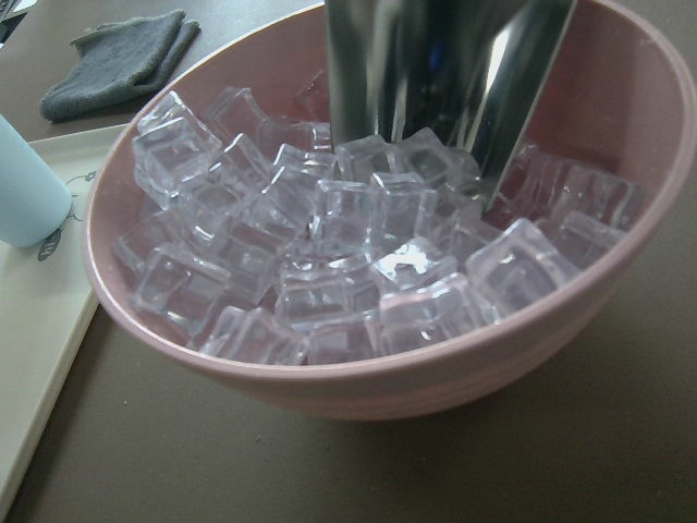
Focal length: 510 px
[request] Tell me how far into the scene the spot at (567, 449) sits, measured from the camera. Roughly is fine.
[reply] 187 mm
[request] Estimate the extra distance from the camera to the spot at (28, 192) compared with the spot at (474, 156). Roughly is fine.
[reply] 136 mm
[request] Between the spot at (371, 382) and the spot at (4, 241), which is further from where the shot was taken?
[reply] the spot at (4, 241)
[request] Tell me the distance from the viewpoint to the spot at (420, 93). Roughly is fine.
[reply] 205 mm
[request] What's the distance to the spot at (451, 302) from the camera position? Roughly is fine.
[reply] 143 mm
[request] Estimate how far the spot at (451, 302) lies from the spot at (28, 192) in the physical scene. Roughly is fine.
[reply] 319 mm
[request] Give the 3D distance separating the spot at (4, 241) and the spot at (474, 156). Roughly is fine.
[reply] 333 mm
